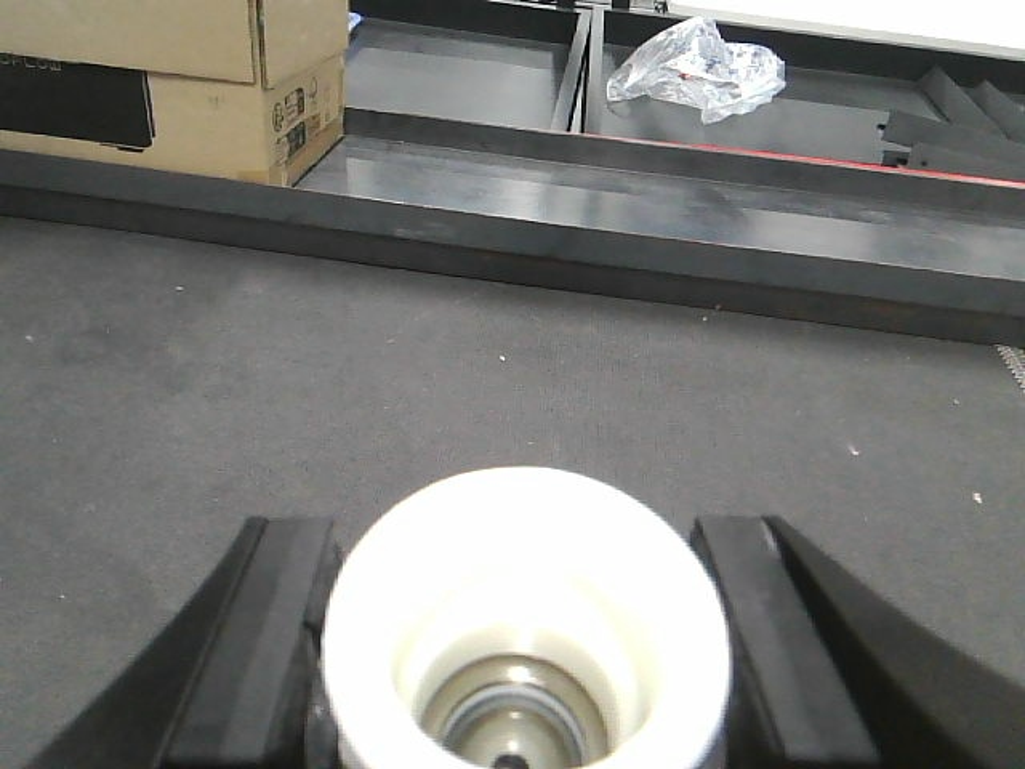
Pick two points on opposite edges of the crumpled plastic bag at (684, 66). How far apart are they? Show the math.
True span ≈ 28.5 cm
Edges: (631, 54), (783, 89)
Span in the image = √((783 - 631)² + (89 - 54)²) = 156 px
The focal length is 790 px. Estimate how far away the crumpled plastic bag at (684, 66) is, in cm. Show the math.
Distance = focal length × true span / span in the image = 790 × 28.5 / 156 = 144.3 cm
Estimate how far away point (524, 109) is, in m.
1.353
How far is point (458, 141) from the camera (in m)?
1.021
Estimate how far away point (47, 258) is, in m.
0.794
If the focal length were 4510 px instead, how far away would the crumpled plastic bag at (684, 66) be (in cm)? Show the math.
Distance = focal length × true span / span in the image = 4510 × 28.5 / 156 = 823.9 cm
